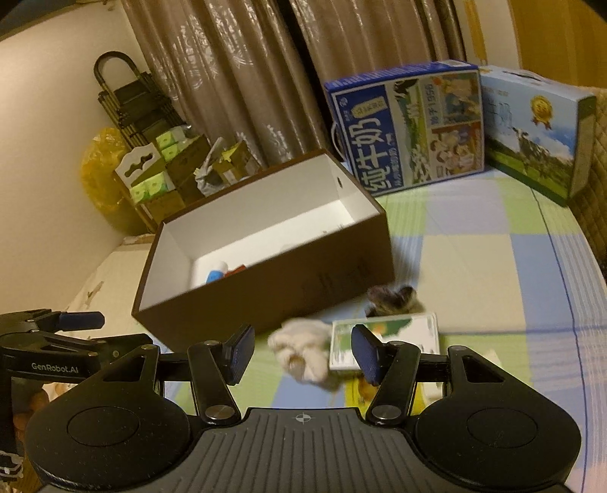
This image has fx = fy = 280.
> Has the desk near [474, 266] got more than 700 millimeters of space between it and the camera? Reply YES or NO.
NO
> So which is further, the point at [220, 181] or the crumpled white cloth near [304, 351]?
the point at [220, 181]
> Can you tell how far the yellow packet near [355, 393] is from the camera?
about 272 millimeters
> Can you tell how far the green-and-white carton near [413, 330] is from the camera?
about 271 millimeters
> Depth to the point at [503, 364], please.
about 242 millimeters
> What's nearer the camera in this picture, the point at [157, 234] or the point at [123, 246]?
the point at [157, 234]
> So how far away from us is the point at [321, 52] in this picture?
about 1157 millimeters
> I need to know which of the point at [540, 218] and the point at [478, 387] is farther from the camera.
the point at [540, 218]
